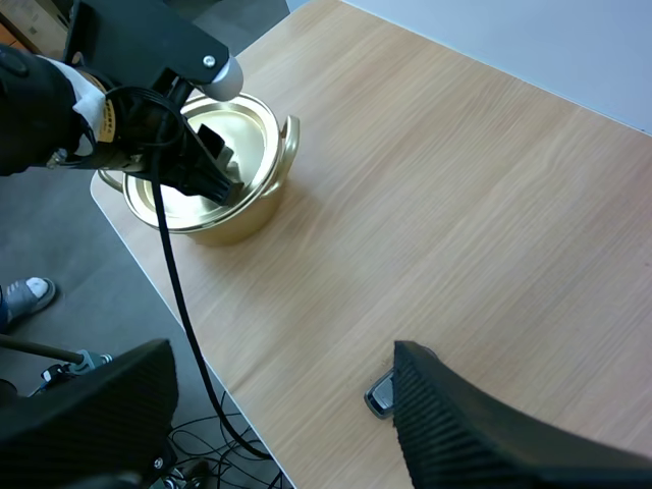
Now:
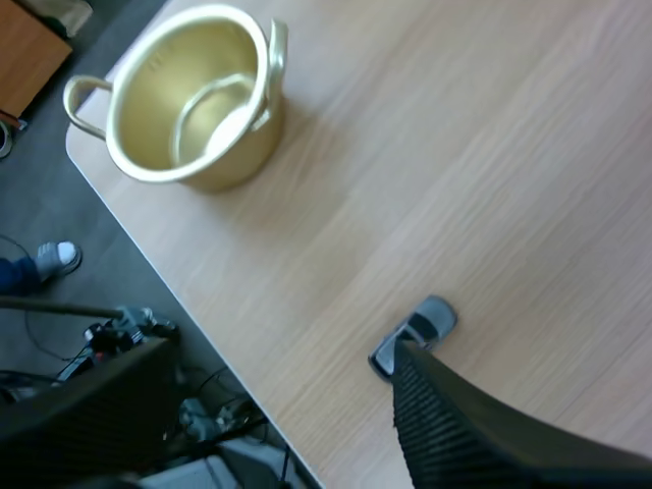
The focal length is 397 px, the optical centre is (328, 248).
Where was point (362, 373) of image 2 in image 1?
[357, 410]
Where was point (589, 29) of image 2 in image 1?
[543, 150]
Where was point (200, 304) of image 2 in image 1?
[209, 341]
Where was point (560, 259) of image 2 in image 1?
[523, 322]
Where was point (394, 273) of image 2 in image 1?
[388, 325]
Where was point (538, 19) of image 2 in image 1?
[507, 138]
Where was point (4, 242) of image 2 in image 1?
out of view
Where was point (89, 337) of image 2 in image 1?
[46, 378]
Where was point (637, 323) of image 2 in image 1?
[581, 376]
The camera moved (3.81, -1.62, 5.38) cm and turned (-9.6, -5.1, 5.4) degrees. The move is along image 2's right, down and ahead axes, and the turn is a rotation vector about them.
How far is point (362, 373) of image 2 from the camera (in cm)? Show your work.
Match in image 1: (357, 410)
Lens distortion: small
Corrected for the turn = (357, 410) rotated by (9.6, 5.1, -5.4) degrees = (402, 333)
Shift in x = 402 - 362 = 40 px
Pixels from centre = 402 - 328 = 74 px
Depth = (focal length * move right - pixels from centre * move ahead) / shift = (397 * 3.81 - 74 * 5.38) / 40 = (1512.57 - 398.12) / 40 = 1114.45 / 40 = 27.9 cm
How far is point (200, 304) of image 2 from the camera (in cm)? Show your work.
Match in image 1: (209, 341)
Lens distortion: small
Corrected for the turn = (209, 341) rotated by (9.6, 5.1, -5.4) degrees = (255, 280)
Shift in x = 255 - 200 = 55 px
Pixels from centre = 255 - 328 = -73 px
Depth = (focal length * move right - pixels from centre * move ahead) / shift = (397 * 3.81 - (-73) * 5.38) / 55 = (1512.57 - (-392.74)) / 55 = 1905.31 / 55 = 34.6 cm
